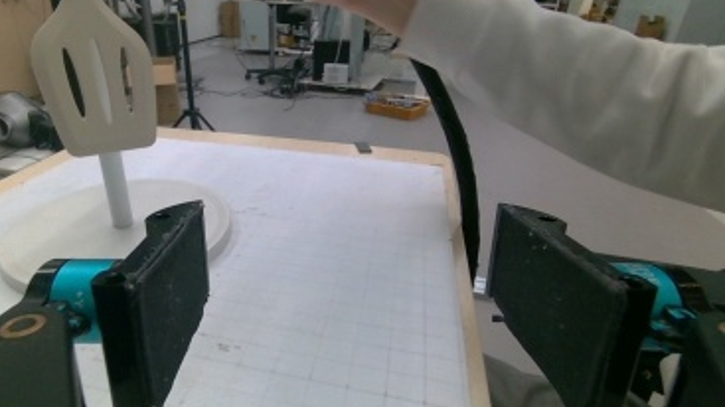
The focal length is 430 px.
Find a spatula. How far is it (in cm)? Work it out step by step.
Pixel: (89, 52)
Endpoints: (52, 118), (152, 75)
Span in the image = √((152 - 52)² + (118 - 75)²) = 109 px
True span ≈ 8.4 cm
Distance = focal length · true span / span in the image = 430 · 8.4 / 109 = 33.1 cm
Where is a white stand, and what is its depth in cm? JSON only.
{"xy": [66, 232], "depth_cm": 39.8}
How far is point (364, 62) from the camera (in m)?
3.85
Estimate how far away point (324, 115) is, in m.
3.01
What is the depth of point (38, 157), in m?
2.13
